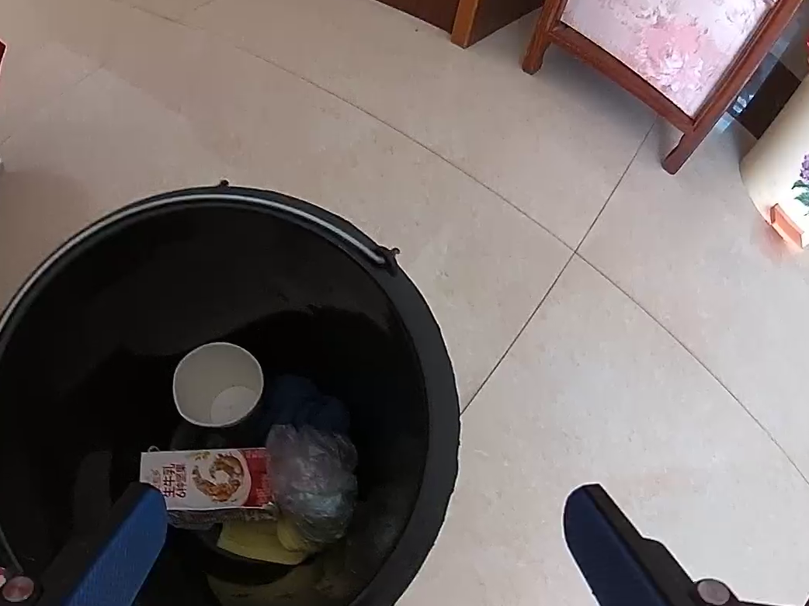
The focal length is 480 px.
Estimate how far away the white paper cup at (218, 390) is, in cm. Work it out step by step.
True size: about 6.7 cm
Endpoints: (218, 341), (218, 427)
Apparent size = 427 - 341 = 86 px
Distance from the camera = focal length * true size / apparent size = 480 * 6.7 / 86 = 37.4 cm
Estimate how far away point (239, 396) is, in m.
0.355
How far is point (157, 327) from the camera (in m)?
0.312
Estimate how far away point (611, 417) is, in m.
0.460
